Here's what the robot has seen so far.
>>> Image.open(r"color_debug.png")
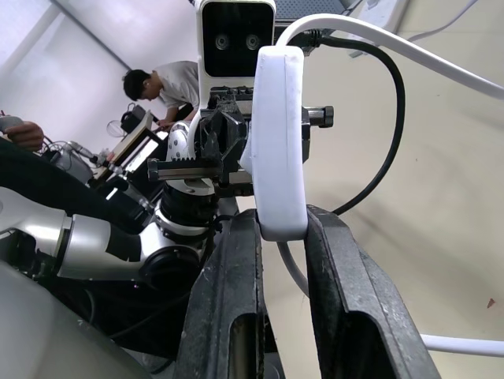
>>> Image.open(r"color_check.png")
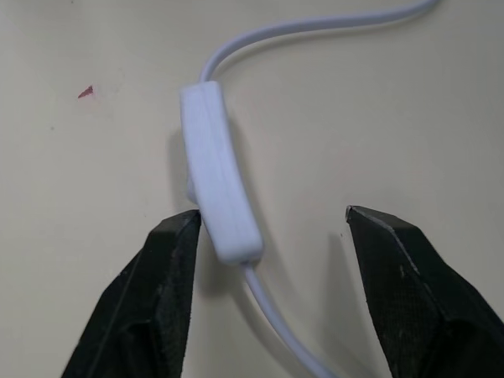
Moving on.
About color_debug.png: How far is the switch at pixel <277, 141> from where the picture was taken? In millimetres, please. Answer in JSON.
{"result_mm": 83}

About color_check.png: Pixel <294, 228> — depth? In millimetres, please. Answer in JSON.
{"result_mm": 119}

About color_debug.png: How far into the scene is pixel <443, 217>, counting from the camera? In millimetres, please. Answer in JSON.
{"result_mm": 255}

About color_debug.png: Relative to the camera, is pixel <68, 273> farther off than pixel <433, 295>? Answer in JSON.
{"result": true}

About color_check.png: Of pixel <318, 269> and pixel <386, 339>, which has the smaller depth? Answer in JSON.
{"result": "pixel <386, 339>"}

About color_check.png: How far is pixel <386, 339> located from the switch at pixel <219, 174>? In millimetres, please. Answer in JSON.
{"result_mm": 62}

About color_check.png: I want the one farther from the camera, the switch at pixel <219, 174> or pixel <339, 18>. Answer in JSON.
{"result": "pixel <339, 18>"}

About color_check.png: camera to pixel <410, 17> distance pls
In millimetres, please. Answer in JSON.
{"result_mm": 158}

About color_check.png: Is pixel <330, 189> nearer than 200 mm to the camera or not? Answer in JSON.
{"result": true}

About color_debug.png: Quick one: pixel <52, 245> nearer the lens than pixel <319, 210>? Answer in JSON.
{"result": false}

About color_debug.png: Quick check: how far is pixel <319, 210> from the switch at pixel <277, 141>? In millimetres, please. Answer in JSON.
{"result_mm": 24}

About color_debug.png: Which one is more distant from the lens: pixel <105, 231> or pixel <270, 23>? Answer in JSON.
{"result": "pixel <105, 231>"}

